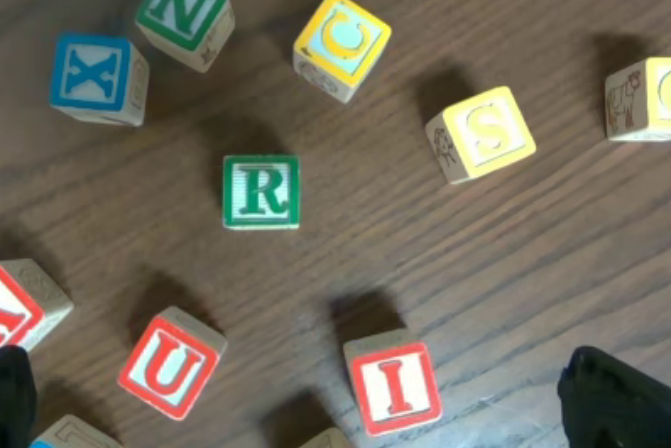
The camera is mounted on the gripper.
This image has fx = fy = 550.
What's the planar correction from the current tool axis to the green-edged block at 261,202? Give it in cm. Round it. left 1cm, down 3cm
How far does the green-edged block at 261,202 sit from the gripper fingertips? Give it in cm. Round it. 12cm
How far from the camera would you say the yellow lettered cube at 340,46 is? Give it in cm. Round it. 22cm
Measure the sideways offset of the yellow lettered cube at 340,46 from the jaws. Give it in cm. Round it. right 2cm
